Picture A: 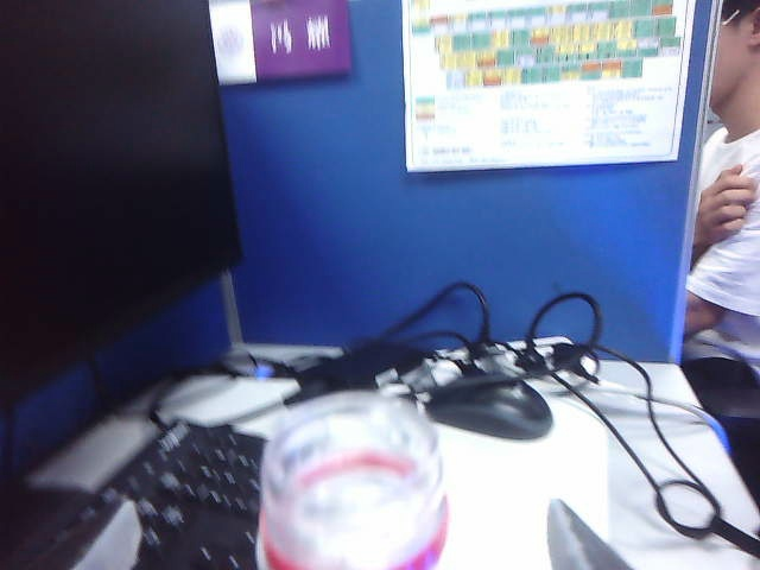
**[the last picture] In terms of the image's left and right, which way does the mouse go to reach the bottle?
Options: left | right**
left

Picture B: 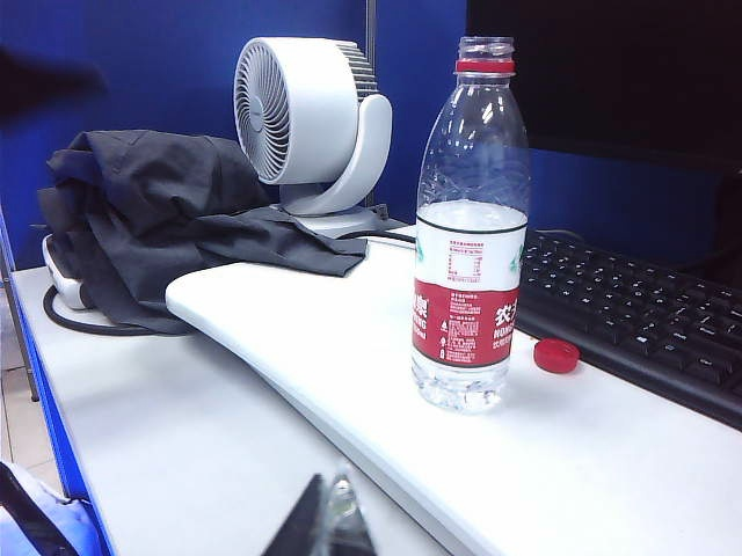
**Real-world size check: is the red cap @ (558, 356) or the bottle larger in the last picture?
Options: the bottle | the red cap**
the bottle

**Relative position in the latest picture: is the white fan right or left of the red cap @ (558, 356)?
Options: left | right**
left

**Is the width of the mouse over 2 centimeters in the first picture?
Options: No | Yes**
Yes

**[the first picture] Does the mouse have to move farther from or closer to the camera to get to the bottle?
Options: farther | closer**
closer

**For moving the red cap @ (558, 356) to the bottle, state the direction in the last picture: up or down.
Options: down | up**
up

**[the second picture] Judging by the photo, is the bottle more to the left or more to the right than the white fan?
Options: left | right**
right

